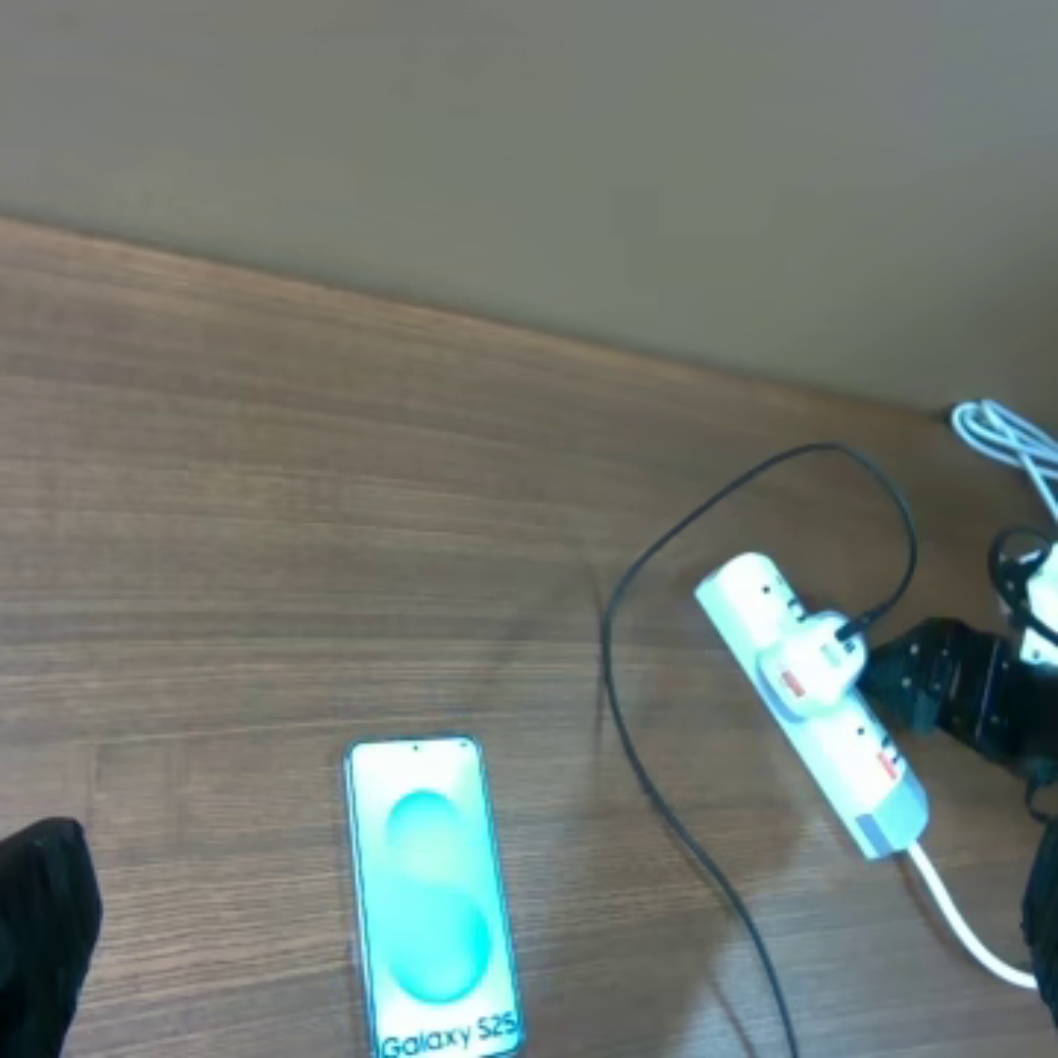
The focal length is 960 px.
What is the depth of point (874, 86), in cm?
52.7
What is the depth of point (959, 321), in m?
0.76
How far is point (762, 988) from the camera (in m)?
0.51
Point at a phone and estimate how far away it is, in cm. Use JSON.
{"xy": [430, 891], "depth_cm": 44.1}
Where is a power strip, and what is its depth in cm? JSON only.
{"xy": [862, 774], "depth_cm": 59.2}
